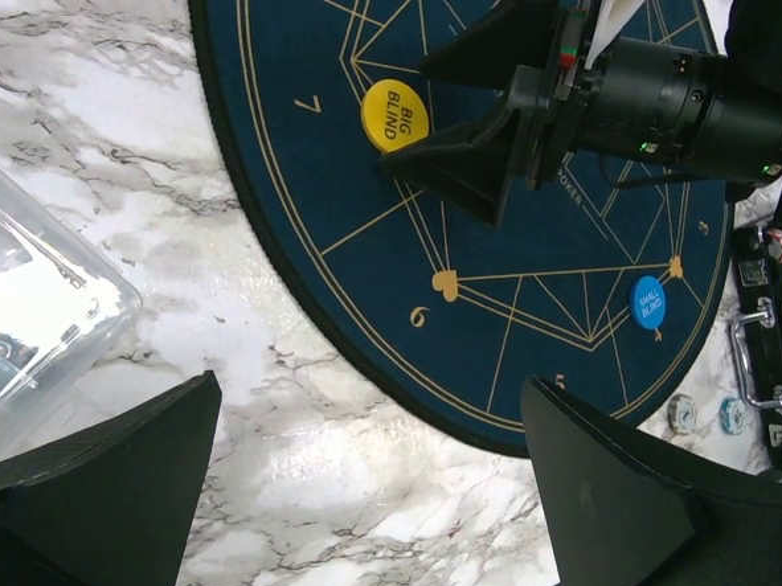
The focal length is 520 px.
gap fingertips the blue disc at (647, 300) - 42 cm
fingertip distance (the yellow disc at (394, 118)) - 25 cm
